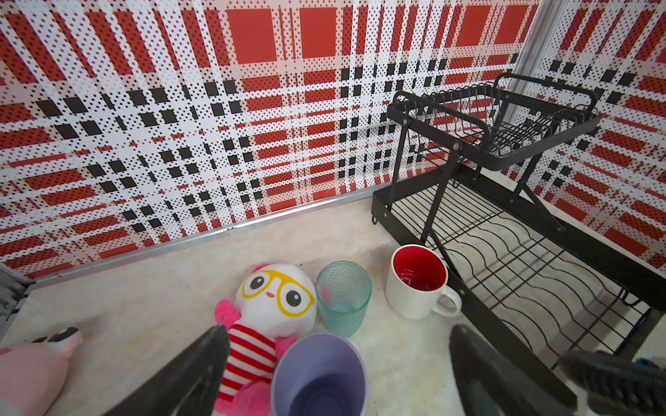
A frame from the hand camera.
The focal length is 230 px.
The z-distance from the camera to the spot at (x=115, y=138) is 392mm.
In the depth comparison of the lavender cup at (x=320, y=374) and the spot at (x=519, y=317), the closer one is the lavender cup at (x=320, y=374).
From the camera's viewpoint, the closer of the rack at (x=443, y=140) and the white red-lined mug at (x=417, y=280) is the rack.
